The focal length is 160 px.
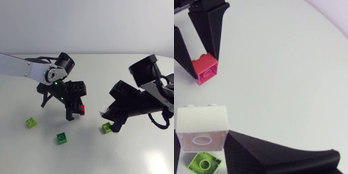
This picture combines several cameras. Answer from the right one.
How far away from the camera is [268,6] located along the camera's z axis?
1.433 feet

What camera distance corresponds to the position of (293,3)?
0.512 m

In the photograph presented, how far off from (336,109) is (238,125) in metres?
0.217

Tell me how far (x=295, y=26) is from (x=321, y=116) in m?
0.250

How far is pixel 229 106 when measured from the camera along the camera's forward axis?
0.764ft

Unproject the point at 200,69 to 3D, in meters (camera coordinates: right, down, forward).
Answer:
(-0.072, -0.021, 0.181)

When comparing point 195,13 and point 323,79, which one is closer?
point 195,13

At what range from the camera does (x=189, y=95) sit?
0.219 metres

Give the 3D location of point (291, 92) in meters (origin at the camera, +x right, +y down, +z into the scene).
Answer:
(0.057, 0.009, 0.290)

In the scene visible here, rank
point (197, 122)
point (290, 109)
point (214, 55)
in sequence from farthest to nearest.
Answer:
point (290, 109) > point (214, 55) > point (197, 122)

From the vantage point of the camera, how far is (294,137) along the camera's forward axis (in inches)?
9.72

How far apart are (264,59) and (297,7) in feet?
1.046

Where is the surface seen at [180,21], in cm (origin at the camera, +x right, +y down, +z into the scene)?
(-16.6, -14.7, 29.4)

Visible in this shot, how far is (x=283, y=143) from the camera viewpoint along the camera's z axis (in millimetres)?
235

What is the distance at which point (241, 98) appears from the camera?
0.247 metres

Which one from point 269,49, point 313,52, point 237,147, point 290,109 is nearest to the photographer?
point 237,147

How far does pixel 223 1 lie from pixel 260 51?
16.3cm

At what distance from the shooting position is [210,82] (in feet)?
0.797

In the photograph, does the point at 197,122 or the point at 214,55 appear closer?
the point at 197,122

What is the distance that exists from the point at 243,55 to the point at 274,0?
29.4cm

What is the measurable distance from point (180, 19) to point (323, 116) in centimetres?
35.7

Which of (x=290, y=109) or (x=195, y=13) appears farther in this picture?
(x=290, y=109)

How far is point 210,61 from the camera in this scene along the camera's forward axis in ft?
0.623
